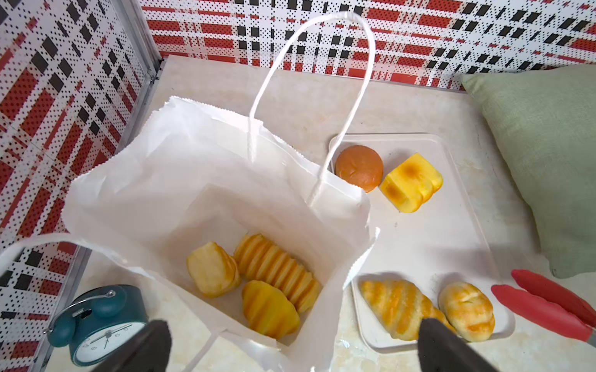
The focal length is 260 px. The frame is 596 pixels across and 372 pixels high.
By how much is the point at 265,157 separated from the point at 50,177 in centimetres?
36.9

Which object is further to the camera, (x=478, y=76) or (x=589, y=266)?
(x=478, y=76)

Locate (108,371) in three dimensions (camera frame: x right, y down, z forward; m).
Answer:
(-0.050, 0.046, 0.067)

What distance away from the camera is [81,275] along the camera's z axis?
431mm

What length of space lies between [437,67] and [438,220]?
0.392 m

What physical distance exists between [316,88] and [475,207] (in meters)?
0.420

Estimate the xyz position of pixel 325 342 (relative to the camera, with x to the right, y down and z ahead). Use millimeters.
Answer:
(18, 100, 178)

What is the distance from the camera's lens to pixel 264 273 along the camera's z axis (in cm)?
39.4

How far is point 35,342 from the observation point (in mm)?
384

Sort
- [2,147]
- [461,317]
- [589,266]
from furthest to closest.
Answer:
[589,266] > [461,317] > [2,147]

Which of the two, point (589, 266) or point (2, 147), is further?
point (589, 266)

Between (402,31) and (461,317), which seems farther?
(402,31)

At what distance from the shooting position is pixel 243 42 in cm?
60.9

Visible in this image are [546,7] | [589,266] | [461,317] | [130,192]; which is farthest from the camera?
[546,7]

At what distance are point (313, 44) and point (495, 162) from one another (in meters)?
0.484

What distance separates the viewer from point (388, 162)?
0.556 m

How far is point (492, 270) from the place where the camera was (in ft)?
1.568

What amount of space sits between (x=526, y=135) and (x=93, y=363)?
78.8cm

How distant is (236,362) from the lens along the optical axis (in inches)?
14.71

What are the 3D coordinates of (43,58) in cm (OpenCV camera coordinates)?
(-36.4, -17.1, 36.0)

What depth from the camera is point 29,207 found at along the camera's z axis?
0.356 metres

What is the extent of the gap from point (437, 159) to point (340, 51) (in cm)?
32.9

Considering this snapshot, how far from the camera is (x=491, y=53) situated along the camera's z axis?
632 millimetres
